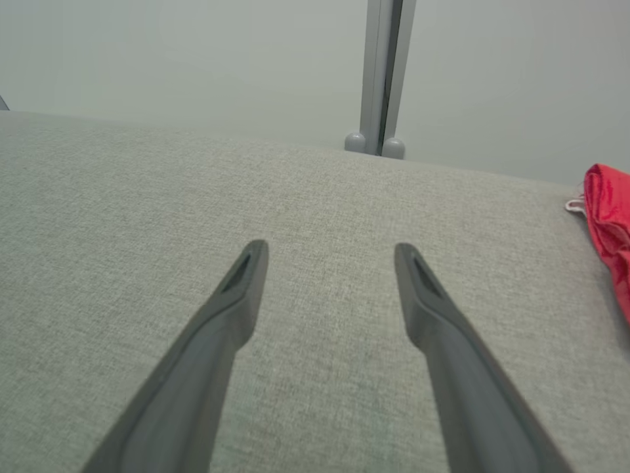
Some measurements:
(1) what is distance of the spot at (350, 293) to the camera
(Unit: centimeters) No need to be exact. Use a full sentence.
Solution: Along the camera's viewing axis, the spot at (350, 293) is 17 cm out.
(2) between the spot at (153, 60) and the spot at (47, 264) which is further from camera
Use a full sentence.
Solution: Comparing how far the spot at (153, 60) and the spot at (47, 264) are from the camera, the farther is the spot at (153, 60).
(3) Depth of the spot at (577, 265) from the viewer in centimeters? No need to be exact. Use a full sentence.
Solution: The spot at (577, 265) appears at a camera distance of 18 cm.
(4) Length of the straight line joining the spot at (350, 293) and the spot at (577, 265) in centimeters? No need to be exact. Use a full sentence.
Solution: The spot at (350, 293) and the spot at (577, 265) sit about 14 cm from each other.
(5) What distance is the spot at (326, 450) from the camera at in centimeters? No need to be exact. Use a full sentence.
Solution: Measured from the camera, the spot at (326, 450) is 12 cm away.
